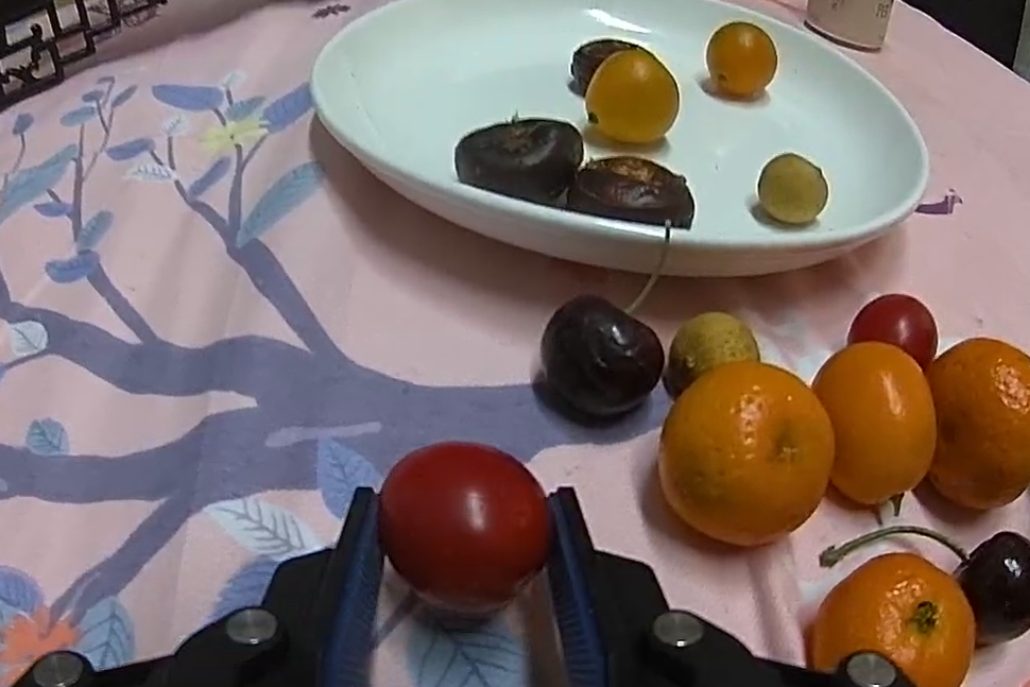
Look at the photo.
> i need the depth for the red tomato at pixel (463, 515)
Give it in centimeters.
10 cm.
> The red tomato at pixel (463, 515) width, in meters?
0.03 m.
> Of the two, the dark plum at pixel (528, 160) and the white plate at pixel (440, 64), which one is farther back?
The white plate.
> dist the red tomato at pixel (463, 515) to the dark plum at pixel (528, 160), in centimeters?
13 cm.
